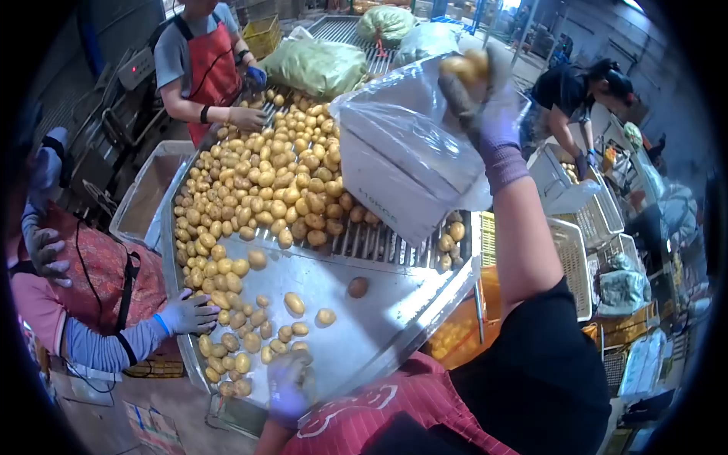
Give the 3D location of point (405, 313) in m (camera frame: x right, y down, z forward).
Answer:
(0.103, 0.211, 0.546)

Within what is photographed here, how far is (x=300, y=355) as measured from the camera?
37.7 centimetres

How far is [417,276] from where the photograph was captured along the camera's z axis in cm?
58.5

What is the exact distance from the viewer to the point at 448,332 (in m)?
0.976

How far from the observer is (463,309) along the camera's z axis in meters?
1.071

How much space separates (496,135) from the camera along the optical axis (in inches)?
8.33

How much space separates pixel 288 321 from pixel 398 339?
0.266m

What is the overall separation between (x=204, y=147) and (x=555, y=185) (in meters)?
1.598

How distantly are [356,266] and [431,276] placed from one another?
197mm

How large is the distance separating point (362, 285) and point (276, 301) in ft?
0.728

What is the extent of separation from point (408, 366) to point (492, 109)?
20.05 inches

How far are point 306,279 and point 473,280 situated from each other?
0.421m

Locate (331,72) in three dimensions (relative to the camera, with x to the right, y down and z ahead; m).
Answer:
(-0.117, -0.558, 0.713)

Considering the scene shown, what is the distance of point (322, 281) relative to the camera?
0.569 metres

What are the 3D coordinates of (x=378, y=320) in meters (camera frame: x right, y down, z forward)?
(0.034, 0.226, 0.538)

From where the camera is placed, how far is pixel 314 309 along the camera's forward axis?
0.545m

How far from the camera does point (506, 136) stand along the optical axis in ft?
0.688

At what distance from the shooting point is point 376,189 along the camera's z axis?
0.473 metres
